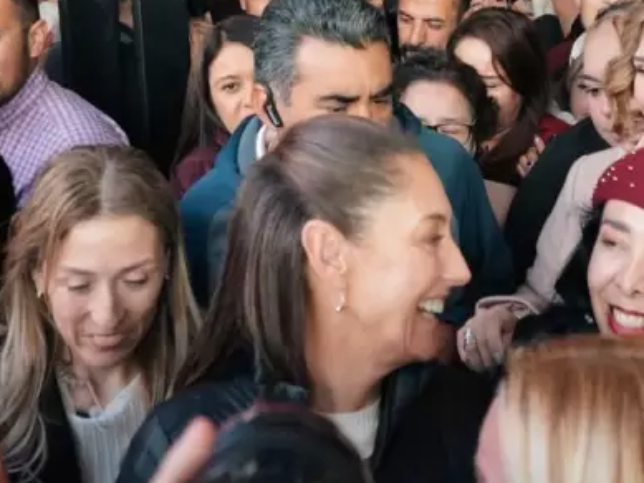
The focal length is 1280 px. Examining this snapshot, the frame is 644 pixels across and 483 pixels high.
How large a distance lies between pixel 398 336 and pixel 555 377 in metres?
0.59

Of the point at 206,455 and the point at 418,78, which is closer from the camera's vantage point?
the point at 206,455

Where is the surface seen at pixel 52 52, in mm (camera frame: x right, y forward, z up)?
(-640, 3112, 453)

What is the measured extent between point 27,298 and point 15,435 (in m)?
0.23

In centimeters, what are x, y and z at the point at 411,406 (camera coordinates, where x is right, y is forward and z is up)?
(11, 155, -20)

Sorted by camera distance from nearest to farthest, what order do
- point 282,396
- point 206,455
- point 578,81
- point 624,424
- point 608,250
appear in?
point 206,455 < point 624,424 < point 282,396 < point 608,250 < point 578,81

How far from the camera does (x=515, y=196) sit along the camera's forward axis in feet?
9.33

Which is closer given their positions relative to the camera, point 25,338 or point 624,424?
point 624,424

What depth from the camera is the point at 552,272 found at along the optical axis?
2363mm

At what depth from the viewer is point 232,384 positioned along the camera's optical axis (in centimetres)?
150

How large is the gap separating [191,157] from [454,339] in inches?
42.1

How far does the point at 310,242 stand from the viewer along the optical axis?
1.49m

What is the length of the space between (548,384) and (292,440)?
0.45m

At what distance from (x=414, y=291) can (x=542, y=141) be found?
204 cm

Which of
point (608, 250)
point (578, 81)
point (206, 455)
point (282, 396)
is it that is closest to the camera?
point (206, 455)

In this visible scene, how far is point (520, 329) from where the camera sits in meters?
2.00

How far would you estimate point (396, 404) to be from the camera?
155 cm

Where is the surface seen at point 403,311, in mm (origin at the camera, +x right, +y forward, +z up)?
(96, 1503, -83)

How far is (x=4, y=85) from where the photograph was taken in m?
2.75

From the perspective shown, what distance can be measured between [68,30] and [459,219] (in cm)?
114

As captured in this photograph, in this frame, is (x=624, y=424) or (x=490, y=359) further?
(x=490, y=359)

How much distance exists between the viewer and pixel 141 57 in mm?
3158

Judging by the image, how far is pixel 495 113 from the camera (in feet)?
11.4
